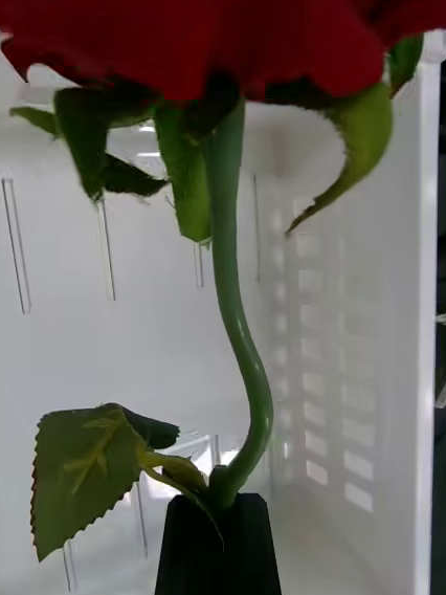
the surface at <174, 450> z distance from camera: 11.0 inches
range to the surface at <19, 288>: 8.8 inches
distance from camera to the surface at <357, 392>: 10.8 inches
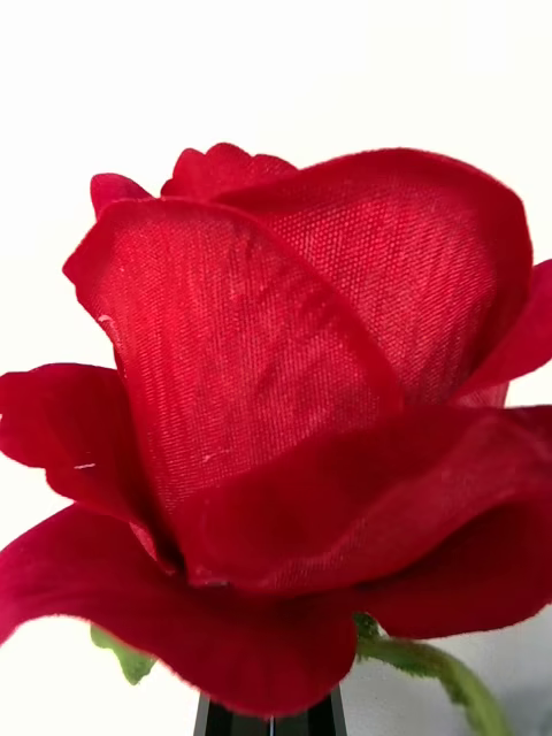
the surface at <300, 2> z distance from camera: 6.8 inches
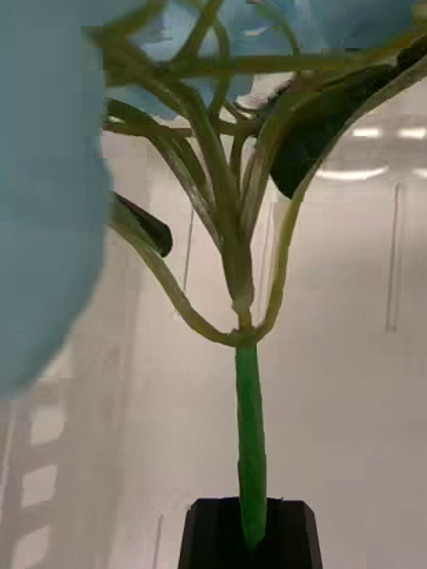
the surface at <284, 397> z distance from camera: 10.6 inches
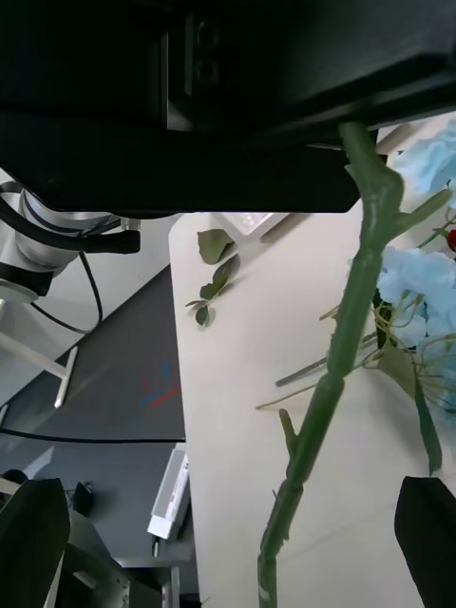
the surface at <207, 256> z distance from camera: 30.6 inches
